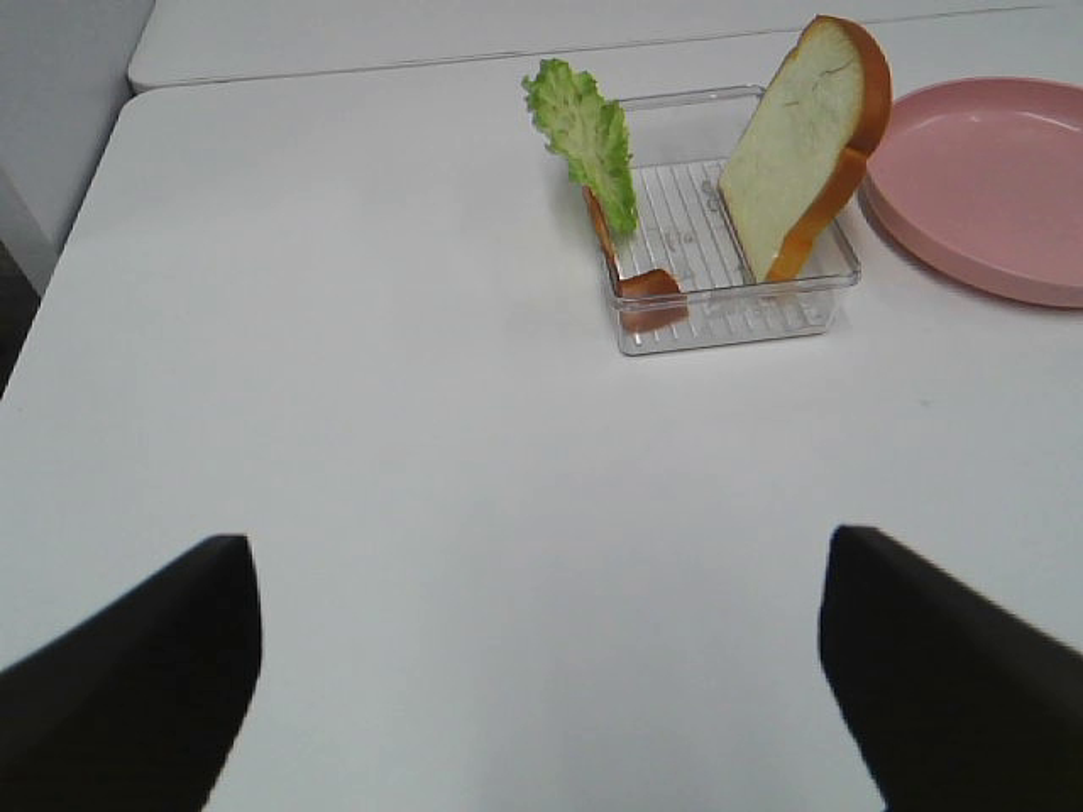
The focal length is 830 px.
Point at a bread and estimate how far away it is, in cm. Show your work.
Location: (796, 168)
Opposite edges: (747, 259), (868, 34)
Size in pixels = sqrt((868 - 747)**2 + (259 - 34)**2) = 255 px
Real size ~ 13.7 cm
Distance = focal length * real size / size in pixels = 830 * 13.7 / 255 = 44.6 cm
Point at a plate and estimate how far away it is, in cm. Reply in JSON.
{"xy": [975, 168], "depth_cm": 56.4}
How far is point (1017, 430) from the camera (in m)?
0.433
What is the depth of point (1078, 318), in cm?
48.1
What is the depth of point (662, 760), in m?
0.334
